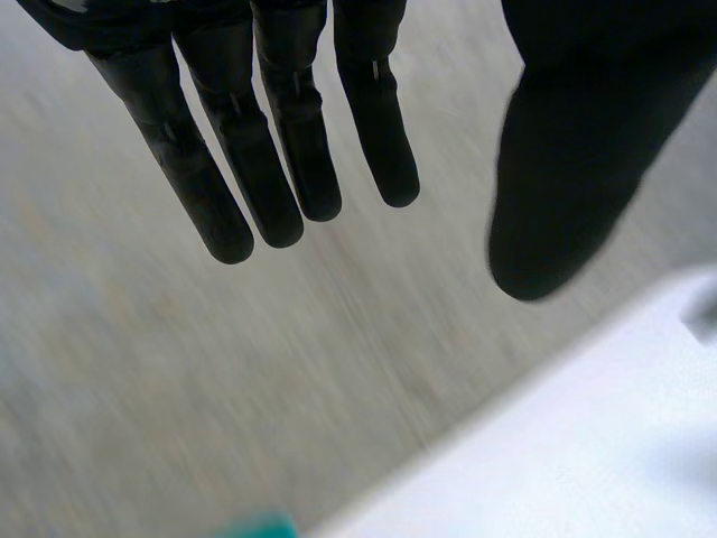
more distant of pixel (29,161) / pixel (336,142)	pixel (336,142)
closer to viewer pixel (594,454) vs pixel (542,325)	pixel (594,454)
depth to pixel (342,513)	25.0 inches
